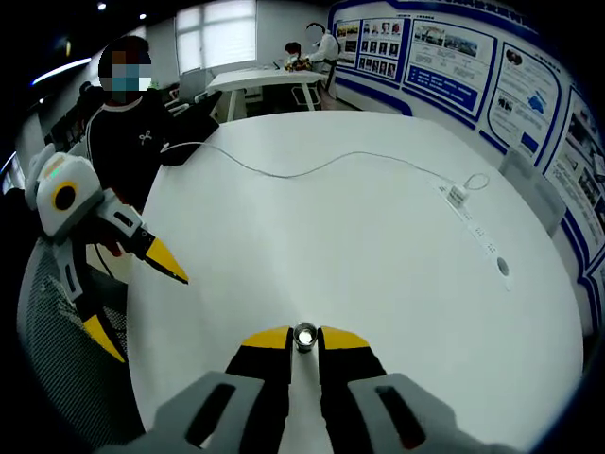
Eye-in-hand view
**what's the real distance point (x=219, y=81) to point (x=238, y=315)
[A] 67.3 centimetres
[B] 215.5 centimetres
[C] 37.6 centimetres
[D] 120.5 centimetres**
[B]

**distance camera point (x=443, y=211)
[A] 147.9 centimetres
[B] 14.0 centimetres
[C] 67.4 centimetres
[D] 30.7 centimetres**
[D]

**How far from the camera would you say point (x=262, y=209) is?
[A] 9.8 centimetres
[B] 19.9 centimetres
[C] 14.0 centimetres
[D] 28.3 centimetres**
[D]

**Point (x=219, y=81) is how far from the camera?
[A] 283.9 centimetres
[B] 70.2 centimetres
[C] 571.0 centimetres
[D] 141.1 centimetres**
[D]

